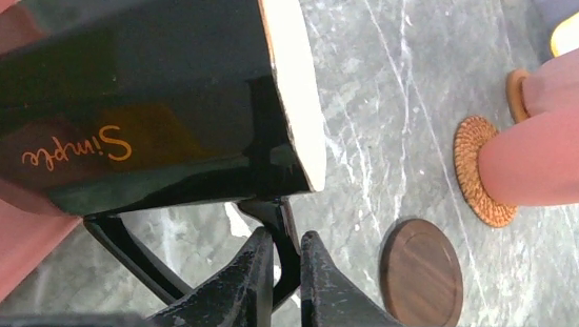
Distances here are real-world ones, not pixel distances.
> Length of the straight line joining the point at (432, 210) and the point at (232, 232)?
7.3 inches
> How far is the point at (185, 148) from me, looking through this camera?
4.7 inches
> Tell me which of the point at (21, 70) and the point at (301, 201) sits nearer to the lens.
the point at (21, 70)
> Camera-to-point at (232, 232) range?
9.4 inches
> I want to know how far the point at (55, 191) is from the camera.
5.6 inches
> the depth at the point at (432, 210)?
14.0 inches
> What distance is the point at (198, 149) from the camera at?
4.6 inches
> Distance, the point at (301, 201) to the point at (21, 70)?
6.9 inches
